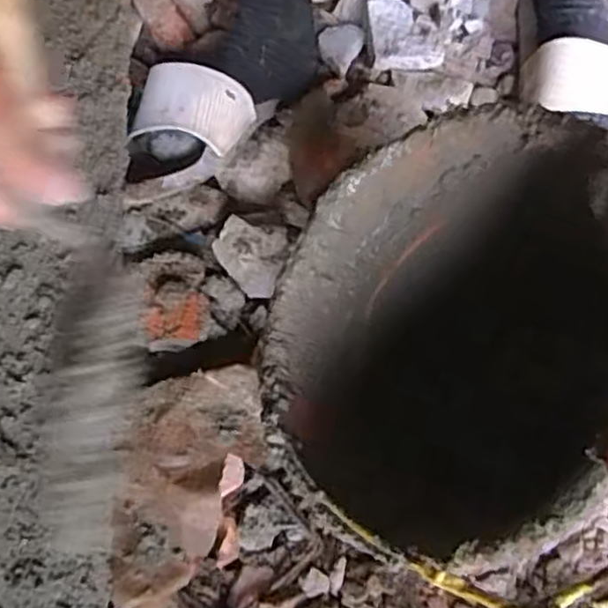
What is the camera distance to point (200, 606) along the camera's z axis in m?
0.553

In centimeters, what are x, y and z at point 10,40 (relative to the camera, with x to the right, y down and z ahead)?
(-16.0, -14.4, 38.7)

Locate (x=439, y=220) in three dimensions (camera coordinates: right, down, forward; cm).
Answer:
(10.4, -6.4, 52.9)

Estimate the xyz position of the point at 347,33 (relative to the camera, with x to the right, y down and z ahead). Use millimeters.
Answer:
(48, -297, 765)

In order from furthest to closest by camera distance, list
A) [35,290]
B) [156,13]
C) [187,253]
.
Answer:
[156,13] > [187,253] > [35,290]

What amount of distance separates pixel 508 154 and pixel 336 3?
16.96 inches

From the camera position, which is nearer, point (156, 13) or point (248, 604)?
point (248, 604)

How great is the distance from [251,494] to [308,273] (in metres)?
0.199

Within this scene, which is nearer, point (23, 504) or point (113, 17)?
point (23, 504)

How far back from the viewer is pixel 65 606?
1.641 feet

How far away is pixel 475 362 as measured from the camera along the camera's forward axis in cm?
55.6

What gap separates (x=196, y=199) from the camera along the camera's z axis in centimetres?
68.7

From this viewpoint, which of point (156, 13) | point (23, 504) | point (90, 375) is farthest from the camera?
point (156, 13)

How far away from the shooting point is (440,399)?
1.825 feet

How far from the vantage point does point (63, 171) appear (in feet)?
1.312

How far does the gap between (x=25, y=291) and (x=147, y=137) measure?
17.6cm

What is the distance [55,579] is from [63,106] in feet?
1.080

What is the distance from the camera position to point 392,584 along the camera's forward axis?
0.558 m

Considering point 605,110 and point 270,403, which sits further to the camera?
point 605,110

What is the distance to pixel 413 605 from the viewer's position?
54.6 cm

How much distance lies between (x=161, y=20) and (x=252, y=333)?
1.126ft

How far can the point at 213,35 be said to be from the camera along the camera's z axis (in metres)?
0.777

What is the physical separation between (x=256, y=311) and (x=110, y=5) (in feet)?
1.052
